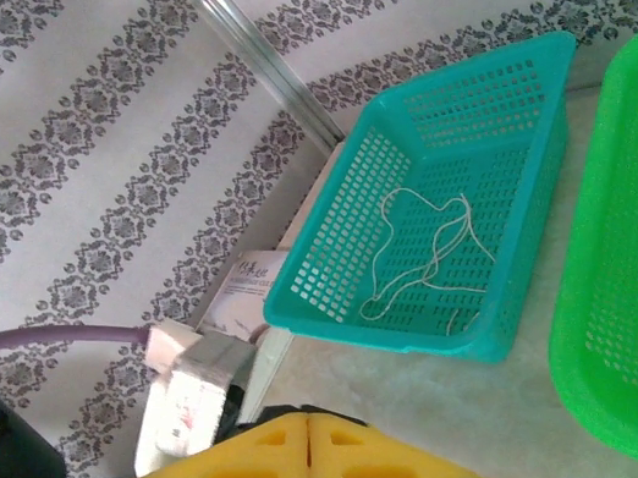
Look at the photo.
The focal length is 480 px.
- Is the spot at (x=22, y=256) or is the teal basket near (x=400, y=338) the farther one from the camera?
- The spot at (x=22, y=256).
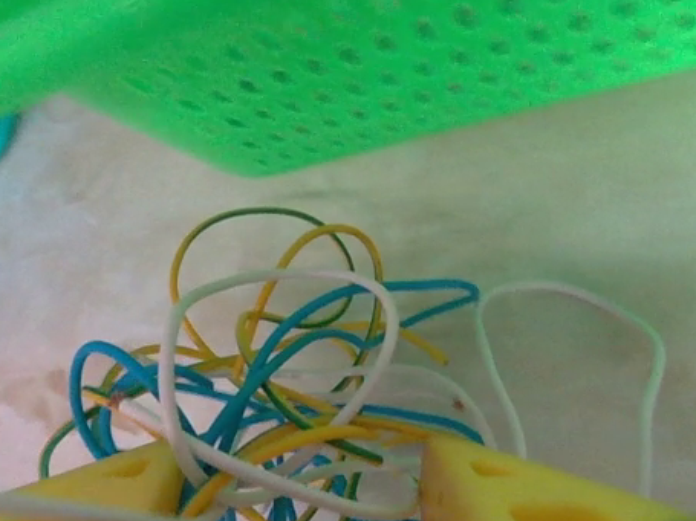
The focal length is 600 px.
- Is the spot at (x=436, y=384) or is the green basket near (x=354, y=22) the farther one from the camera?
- The spot at (x=436, y=384).
